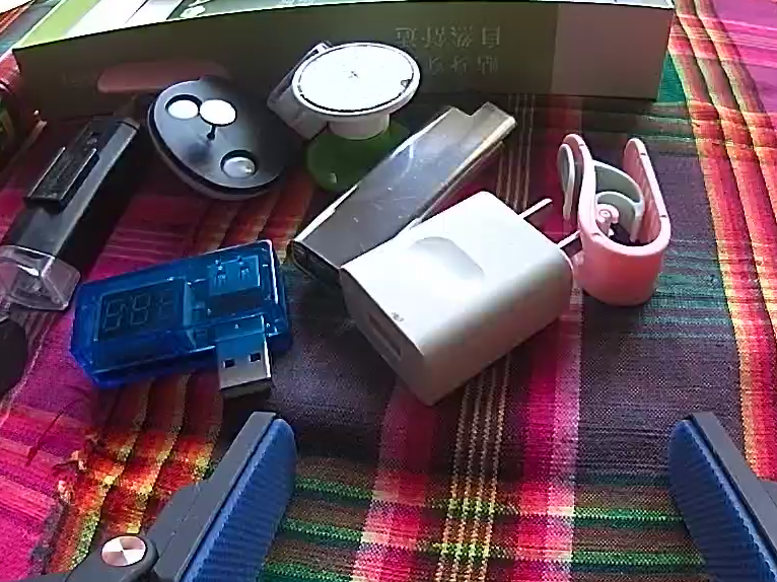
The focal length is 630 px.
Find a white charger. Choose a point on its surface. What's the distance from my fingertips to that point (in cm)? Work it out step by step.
Where the fingertips would meet: at (481, 435), depth ≈ 12.9 cm
White charger: at (472, 280), depth ≈ 12.7 cm
Forward = object depth − fingertip depth = 12.7 − 12.9 = -0.2 cm
Right of the fingertips ≈ -0.2 cm
Down from the fingertips ≈ -3.3 cm
Distance = √(forward² + right² + down²) = √((-0.2)² + (-0.2)² + (-3.3)²) = 3.3 cm
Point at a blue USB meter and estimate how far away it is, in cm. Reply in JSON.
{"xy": [218, 307], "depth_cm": 13.4}
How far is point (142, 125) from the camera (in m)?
0.18
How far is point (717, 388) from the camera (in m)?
0.13
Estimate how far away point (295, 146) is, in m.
0.18
